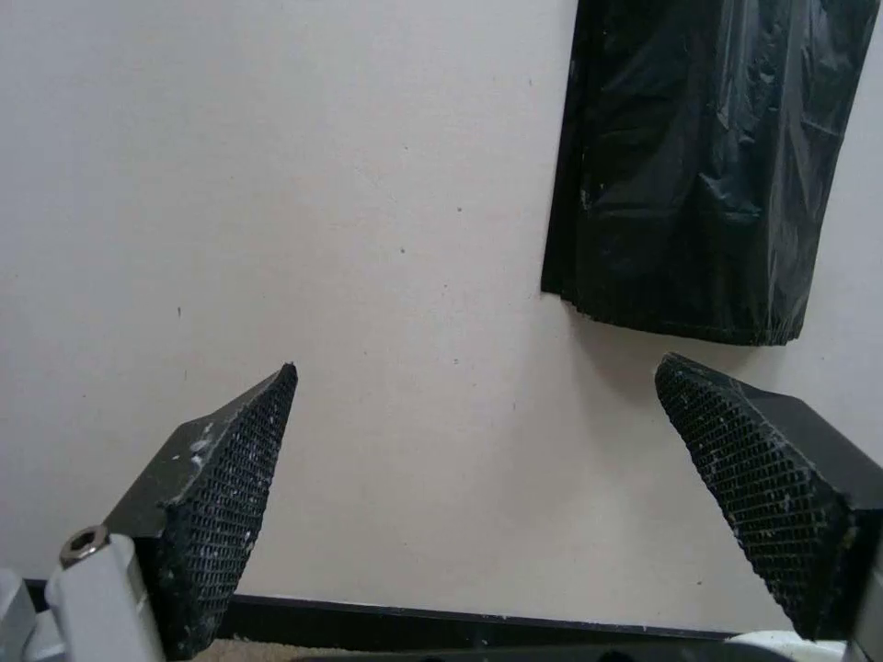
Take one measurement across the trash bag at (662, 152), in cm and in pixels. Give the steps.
Physical span ≈ 27.2 cm
Edges: (560, 139), (832, 175)
Span in the image = √((832 - 560)² + (175 - 139)²) = 274 px
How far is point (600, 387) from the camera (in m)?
0.553
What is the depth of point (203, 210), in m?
0.501
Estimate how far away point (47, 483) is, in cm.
57.1
